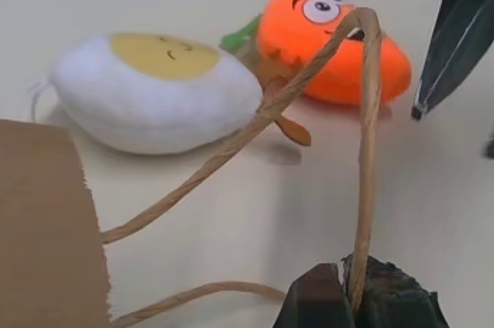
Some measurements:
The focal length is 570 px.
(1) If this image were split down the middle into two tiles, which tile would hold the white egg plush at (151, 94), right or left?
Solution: Left
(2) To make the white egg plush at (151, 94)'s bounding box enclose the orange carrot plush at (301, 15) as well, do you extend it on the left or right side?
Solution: Right
